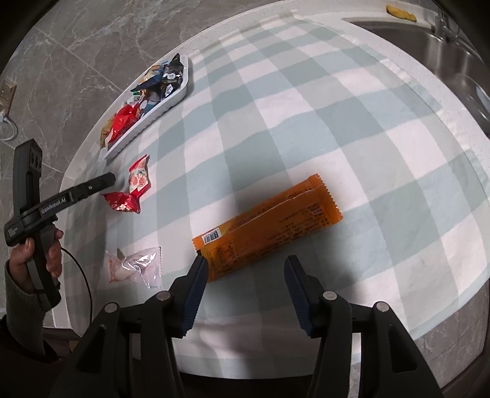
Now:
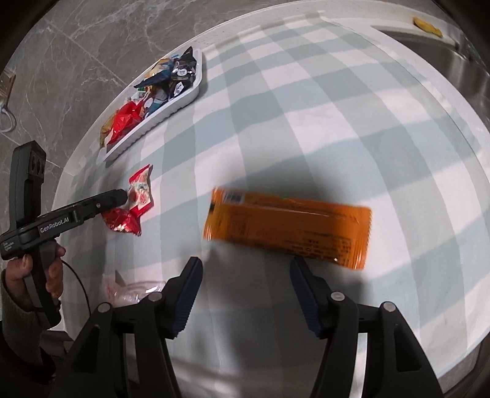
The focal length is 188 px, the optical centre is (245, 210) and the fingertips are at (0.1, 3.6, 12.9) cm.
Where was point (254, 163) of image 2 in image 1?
[230, 140]
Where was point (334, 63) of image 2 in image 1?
[300, 56]
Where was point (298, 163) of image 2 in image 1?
[264, 136]
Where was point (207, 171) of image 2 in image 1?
[194, 153]
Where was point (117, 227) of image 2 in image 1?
[119, 207]
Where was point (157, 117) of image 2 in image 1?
[151, 116]
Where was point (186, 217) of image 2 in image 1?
[178, 190]
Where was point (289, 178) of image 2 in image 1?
[257, 148]
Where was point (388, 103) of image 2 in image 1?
[344, 81]
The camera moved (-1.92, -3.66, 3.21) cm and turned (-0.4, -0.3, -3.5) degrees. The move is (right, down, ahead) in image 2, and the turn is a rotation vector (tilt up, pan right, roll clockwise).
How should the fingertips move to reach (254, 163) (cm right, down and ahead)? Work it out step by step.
Same point in image 1: (230, 140)
Lens distortion: too large to triangulate
Estimated depth ≈ 16.2 cm
Right of the camera ≈ 0.8 cm
Down from the camera ≈ -4.2 cm
Offset = (right, down, depth) - fingertips = (0.8, -4.2, 16.2) - (0.1, 3.6, 12.9) = (0.7, -7.8, 3.3) cm
Between the fingers? no
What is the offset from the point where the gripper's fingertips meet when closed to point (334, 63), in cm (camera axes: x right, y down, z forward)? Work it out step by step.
Same point in image 1: (300, 56)
Lens distortion: too large to triangulate
Estimated depth ≈ 16.5 cm
Right of the camera ≈ 11.5 cm
Down from the camera ≈ -19.0 cm
Offset = (right, down, depth) - fingertips = (11.5, -19.0, 16.5) - (0.1, 3.6, 12.9) = (11.4, -22.6, 3.6) cm
Between the fingers? no
